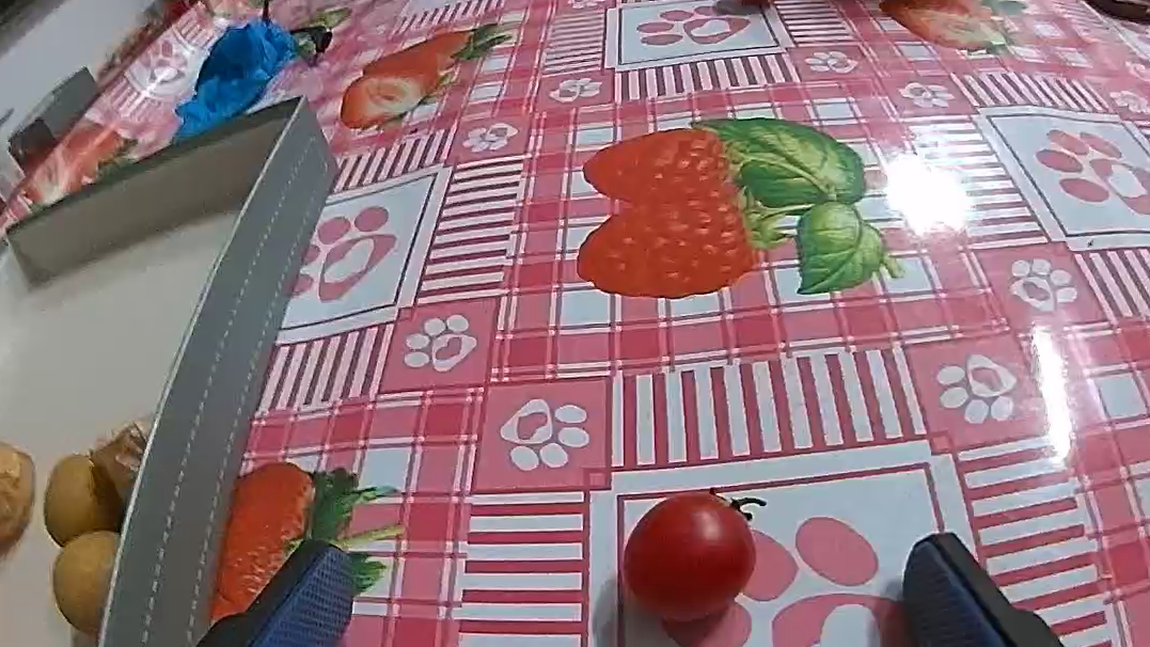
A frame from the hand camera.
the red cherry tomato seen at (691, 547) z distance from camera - 10.3 centimeters
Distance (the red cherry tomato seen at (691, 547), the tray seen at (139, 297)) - 23.5 centimeters
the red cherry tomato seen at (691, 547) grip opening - 2.2 centimeters
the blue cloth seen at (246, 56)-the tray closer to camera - the tray
